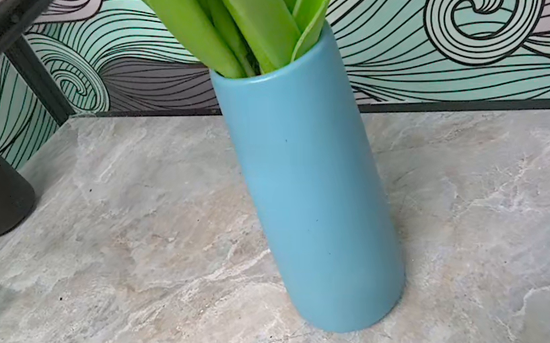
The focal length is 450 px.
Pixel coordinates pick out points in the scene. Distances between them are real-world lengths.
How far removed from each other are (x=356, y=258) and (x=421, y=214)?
0.144 m

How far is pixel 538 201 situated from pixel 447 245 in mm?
90

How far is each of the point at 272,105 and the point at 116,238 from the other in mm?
378

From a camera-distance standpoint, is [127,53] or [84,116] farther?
[84,116]

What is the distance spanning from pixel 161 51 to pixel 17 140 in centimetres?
33.2

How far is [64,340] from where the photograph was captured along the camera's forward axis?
45.7 centimetres

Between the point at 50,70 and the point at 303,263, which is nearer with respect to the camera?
the point at 303,263

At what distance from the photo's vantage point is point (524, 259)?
0.364 m

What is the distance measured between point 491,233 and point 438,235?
0.144 feet

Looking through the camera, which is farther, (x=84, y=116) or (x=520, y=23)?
(x=84, y=116)

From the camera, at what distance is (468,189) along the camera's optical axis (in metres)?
0.434

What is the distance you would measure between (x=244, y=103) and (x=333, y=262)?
0.412 feet

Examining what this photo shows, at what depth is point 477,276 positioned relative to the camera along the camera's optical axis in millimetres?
367

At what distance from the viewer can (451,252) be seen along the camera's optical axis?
391 millimetres

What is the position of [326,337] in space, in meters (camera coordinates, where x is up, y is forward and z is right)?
(-0.131, 0.369, 0.044)

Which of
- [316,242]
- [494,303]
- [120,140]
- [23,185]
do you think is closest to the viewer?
[316,242]

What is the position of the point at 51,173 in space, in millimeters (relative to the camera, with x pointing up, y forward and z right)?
(-6, 720, -351)

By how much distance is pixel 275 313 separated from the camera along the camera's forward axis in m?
0.403

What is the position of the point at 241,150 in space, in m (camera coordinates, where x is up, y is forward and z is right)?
(0.011, 0.282, -0.020)

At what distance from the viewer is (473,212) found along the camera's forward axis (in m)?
0.414

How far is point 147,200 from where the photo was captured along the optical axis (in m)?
0.588

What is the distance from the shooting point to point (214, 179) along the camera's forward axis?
1.884ft

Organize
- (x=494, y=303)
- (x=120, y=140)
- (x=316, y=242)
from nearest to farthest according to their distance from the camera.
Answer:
1. (x=316, y=242)
2. (x=494, y=303)
3. (x=120, y=140)
